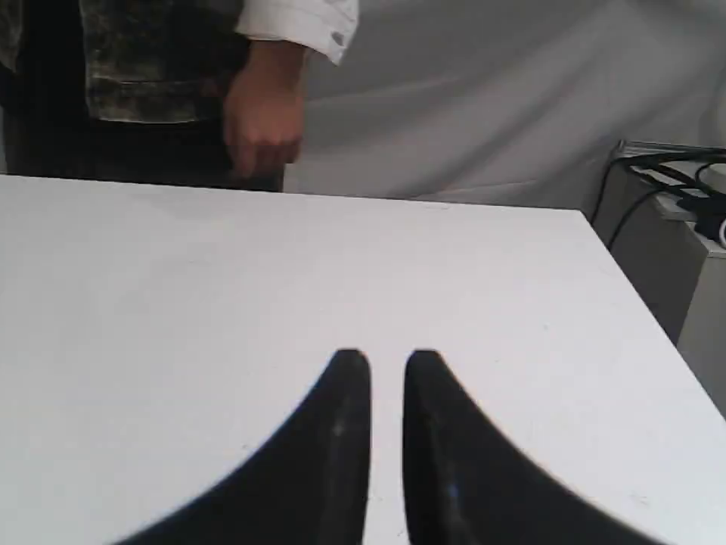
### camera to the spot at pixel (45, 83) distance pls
Maybe 741 millimetres.

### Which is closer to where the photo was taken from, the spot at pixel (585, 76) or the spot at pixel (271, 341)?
The spot at pixel (271, 341) is the nearer one.

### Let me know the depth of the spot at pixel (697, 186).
About 900 millimetres from the camera.

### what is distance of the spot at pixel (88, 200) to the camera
It's 644 millimetres away.

